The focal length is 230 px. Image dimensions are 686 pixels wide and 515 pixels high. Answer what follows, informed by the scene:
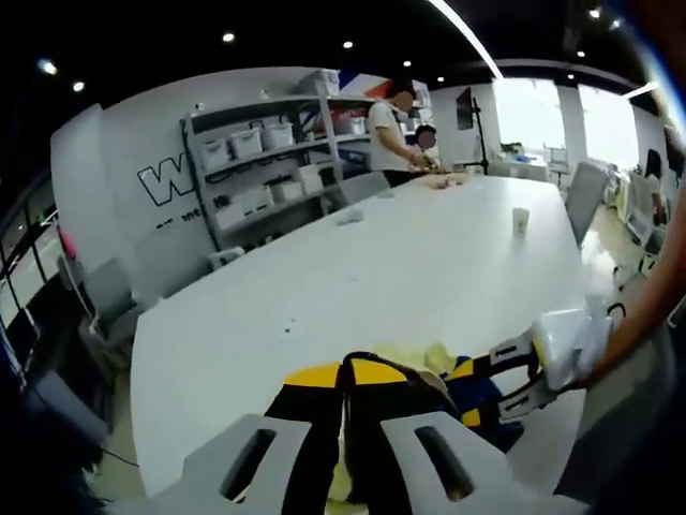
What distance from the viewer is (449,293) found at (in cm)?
48.2

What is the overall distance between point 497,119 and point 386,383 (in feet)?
19.923

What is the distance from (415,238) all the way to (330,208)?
251.8 centimetres

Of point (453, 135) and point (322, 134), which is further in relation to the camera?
point (453, 135)

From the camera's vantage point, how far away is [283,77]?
240.8 cm

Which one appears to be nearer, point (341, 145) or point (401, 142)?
point (401, 142)

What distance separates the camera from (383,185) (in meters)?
1.664

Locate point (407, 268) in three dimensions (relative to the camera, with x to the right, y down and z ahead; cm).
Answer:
(16.6, 3.2, 61.4)

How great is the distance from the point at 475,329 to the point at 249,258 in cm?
89.4

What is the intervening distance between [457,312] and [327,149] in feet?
10.896

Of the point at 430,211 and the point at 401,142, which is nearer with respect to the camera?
the point at 430,211

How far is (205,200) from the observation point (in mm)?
1895

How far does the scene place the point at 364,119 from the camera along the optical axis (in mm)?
2883

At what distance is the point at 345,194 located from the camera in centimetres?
150.7

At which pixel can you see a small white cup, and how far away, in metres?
(520, 220), 0.623 metres

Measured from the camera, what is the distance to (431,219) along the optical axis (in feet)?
3.008

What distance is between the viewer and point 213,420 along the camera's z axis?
275 mm

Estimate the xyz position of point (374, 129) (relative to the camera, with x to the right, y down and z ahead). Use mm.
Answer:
(238, -1127, 1776)

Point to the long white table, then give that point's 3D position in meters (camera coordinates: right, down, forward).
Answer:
[354, 268], at (0.019, 0.035, 0.674)
